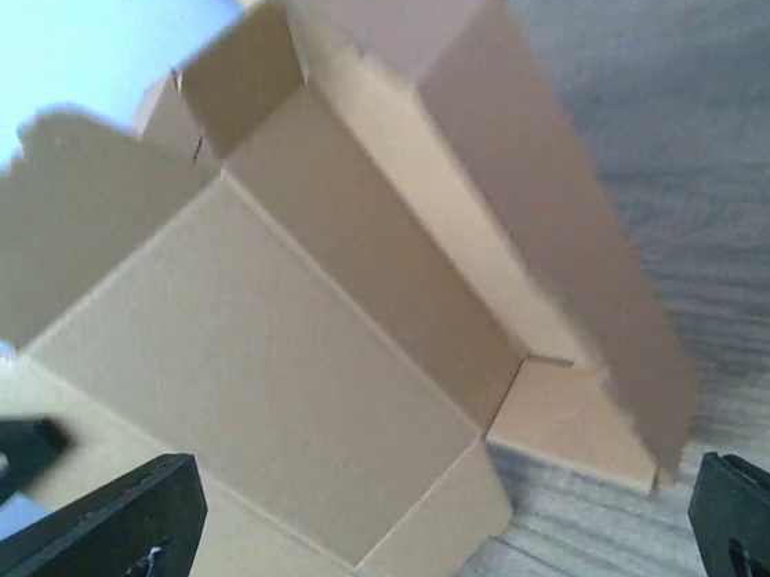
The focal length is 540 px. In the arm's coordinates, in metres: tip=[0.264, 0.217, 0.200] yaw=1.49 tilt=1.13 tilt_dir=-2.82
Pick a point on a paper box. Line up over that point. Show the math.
Paper box: pixel (262, 315)
Going straight down, the gripper lands at: (745, 558)
Offset right in the picture ≈ -0.101 m
Offset up in the picture ≈ 0.076 m
Picture right, in the arm's axes = (cos(yaw), sin(yaw)) = (cos(1.49), sin(1.49)) = (0.081, 0.997)
Picture up, in the arm's axes = (-sin(yaw), cos(yaw)) = (-0.997, 0.081)
Move = offset right × picture right + offset up × picture up = -0.101 × (0.081, 0.997) + 0.076 × (-0.997, 0.081) = (-0.084, -0.095) m
Goal = tip + move = (0.264, 0.217) + (-0.084, -0.095) = (0.180, 0.122) m
Distance to move = √((-0.084)² + (-0.095)²) = 0.127 m
Lined up before moving (within 0.02 m)? 0.127 ≥ 0.02, so no
